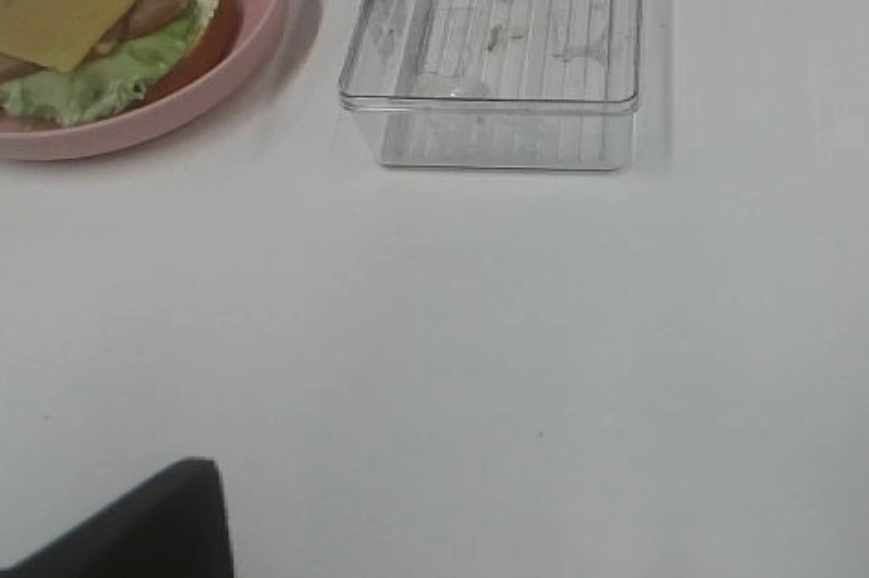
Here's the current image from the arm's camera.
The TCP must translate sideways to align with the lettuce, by 21 centimeters left.
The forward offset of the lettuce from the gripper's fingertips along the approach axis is 35 centimeters.
